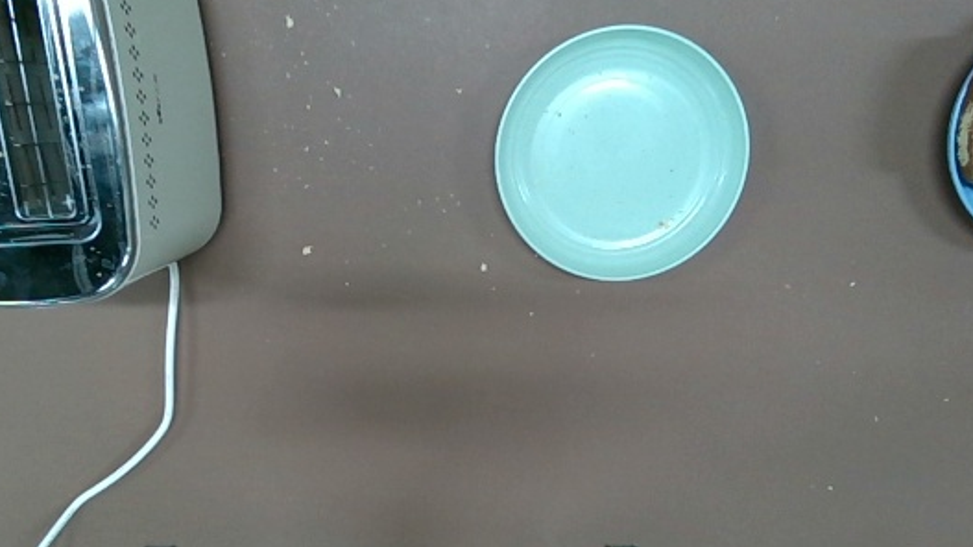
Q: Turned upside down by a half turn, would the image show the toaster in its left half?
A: No
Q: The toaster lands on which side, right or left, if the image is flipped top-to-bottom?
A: Left
